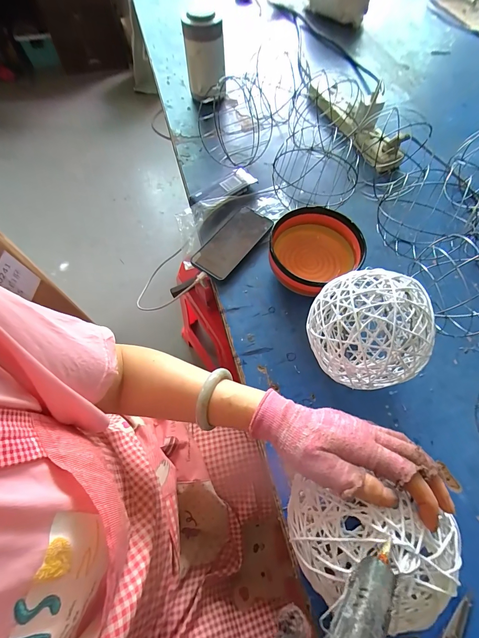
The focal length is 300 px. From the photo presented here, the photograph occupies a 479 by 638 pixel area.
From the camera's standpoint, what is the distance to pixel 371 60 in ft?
3.43

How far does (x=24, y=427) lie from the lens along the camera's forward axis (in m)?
0.21

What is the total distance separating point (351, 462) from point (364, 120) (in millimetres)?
715

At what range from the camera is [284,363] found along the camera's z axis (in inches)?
18.28

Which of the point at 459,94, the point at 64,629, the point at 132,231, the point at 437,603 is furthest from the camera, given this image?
the point at 132,231

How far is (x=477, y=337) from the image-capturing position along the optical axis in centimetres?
49.5

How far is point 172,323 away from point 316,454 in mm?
1298

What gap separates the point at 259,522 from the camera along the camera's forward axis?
1.775 feet

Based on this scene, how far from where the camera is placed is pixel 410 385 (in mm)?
453

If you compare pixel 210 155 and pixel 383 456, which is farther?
pixel 210 155

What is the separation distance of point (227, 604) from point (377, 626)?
1.376 ft

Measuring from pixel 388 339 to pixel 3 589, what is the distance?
14.23 inches

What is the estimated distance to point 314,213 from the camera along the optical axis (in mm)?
514

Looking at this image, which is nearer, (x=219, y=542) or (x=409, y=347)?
(x=409, y=347)

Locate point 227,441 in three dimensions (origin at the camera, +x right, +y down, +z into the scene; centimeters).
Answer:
(-2.0, 20.4, 49.8)

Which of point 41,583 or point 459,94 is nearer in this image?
point 41,583

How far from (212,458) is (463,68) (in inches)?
56.38

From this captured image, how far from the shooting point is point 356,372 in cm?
35.8

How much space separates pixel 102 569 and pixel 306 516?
175mm

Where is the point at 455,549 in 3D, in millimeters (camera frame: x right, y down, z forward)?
(184, 197, 257)

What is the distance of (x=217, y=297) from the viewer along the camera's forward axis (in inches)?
20.23

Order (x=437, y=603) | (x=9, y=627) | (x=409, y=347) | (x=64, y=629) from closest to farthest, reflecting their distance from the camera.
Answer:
(x=9, y=627) < (x=64, y=629) < (x=437, y=603) < (x=409, y=347)

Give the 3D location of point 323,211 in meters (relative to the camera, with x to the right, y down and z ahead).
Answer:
(0.143, -0.182, 0.511)
